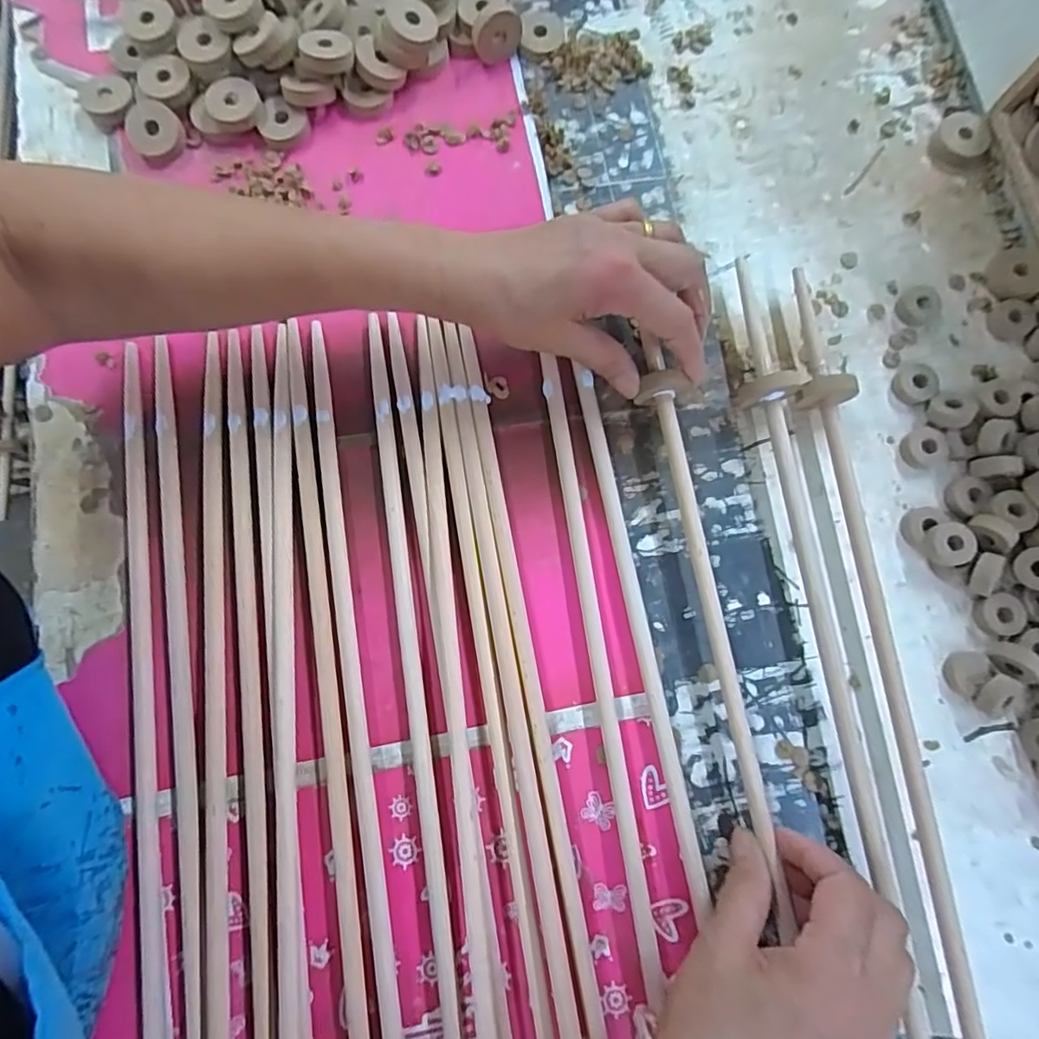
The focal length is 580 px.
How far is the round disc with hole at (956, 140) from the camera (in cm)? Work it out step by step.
Edges: (928, 142), (991, 142)
Physical span ≈ 4.4 cm
Apparent span = 991 − 928 = 63 px
Distance from the camera = focal length × physical span / apparent span = 580 × 4.4 / 63 = 40.5 cm
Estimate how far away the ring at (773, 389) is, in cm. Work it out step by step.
Edges: (735, 400), (803, 377)
Physical span ≈ 4.4 cm
Apparent span = √((803 − 735)² + (400 − 377)²) = 72 px
Distance from the camera = focal length × physical span / apparent span = 580 × 4.4 / 72 = 35.4 cm
